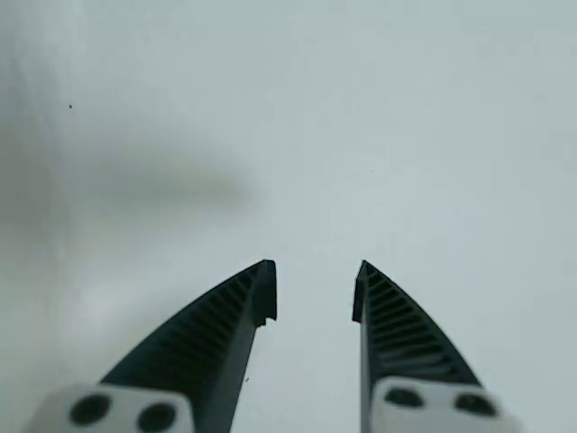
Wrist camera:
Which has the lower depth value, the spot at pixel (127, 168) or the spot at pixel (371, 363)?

spot at pixel (371, 363)

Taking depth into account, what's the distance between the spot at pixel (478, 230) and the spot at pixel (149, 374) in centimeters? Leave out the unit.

16.4

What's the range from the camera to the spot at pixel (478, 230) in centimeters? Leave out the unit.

19.4

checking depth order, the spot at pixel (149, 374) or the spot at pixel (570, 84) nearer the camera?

spot at pixel (149, 374)

